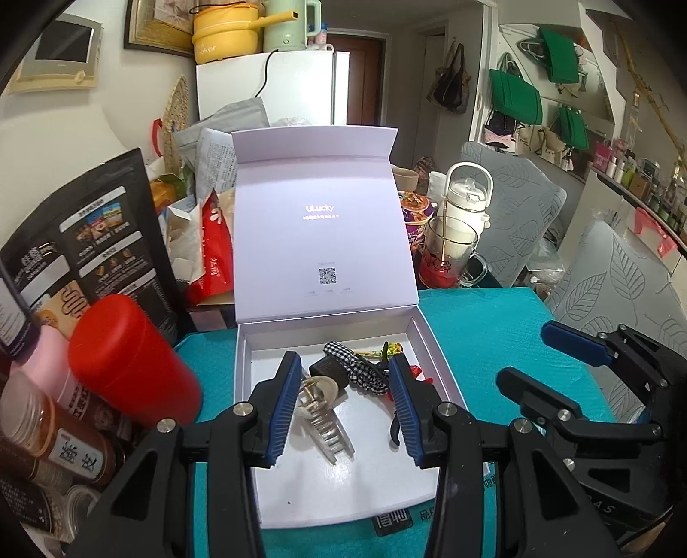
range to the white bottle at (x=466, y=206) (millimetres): 422
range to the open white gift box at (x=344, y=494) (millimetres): 204
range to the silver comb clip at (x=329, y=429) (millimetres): 237
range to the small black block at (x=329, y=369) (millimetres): 266
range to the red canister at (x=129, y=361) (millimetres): 162
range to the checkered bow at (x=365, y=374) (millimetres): 277
